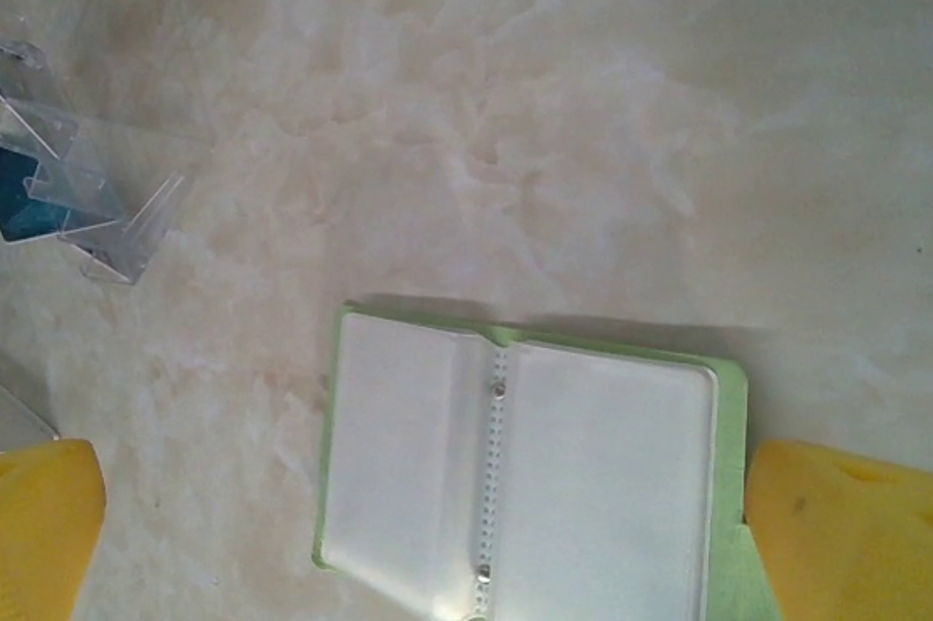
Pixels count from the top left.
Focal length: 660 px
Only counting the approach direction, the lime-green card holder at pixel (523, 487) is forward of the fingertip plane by 0.082 meters.
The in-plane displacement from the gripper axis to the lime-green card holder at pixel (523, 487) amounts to 0.032 meters right and 0.092 meters down.
